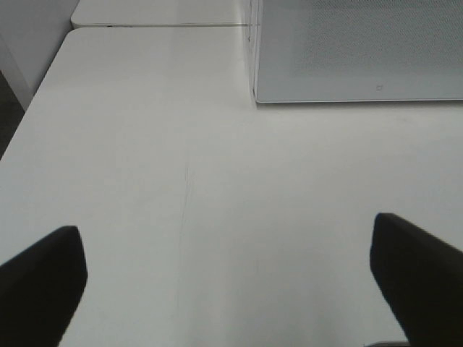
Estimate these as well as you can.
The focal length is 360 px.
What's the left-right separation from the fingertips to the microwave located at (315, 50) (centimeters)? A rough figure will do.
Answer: Right by 12 centimeters
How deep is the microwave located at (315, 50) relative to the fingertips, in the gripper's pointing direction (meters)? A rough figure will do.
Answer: 0.39 meters
